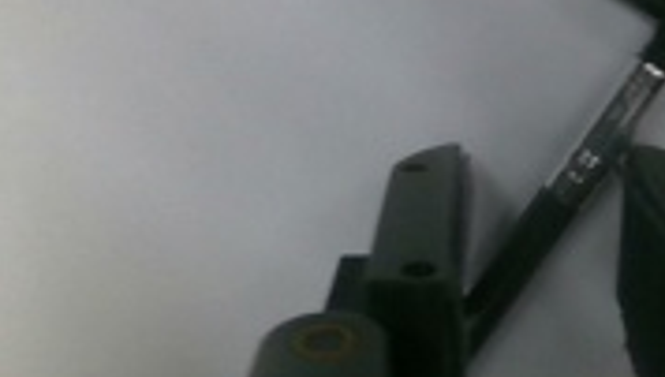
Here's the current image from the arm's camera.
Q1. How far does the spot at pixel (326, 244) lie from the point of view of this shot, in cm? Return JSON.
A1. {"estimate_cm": 11.7}

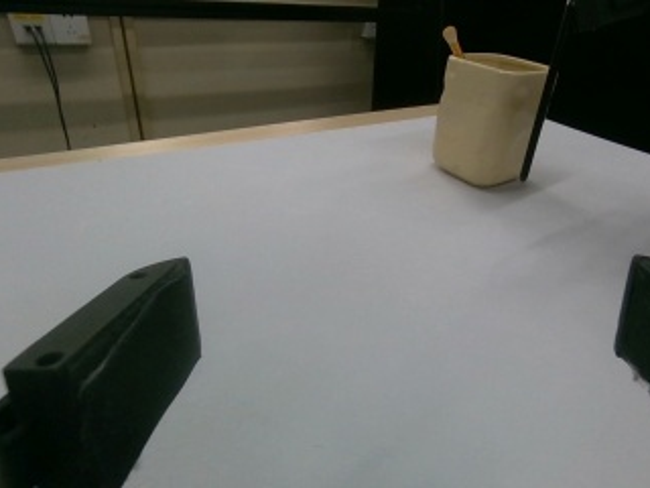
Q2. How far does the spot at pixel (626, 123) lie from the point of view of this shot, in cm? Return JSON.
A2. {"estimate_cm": 85.3}

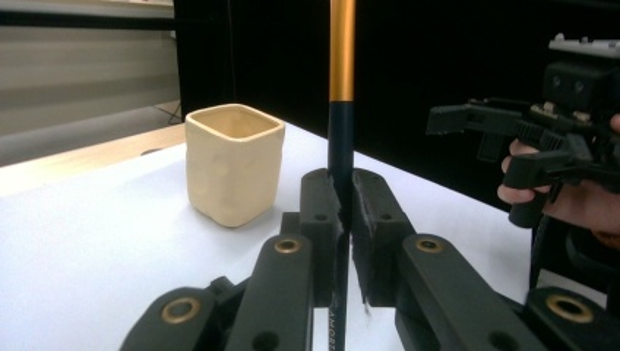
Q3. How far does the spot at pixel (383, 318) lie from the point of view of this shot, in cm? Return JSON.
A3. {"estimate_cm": 28.4}

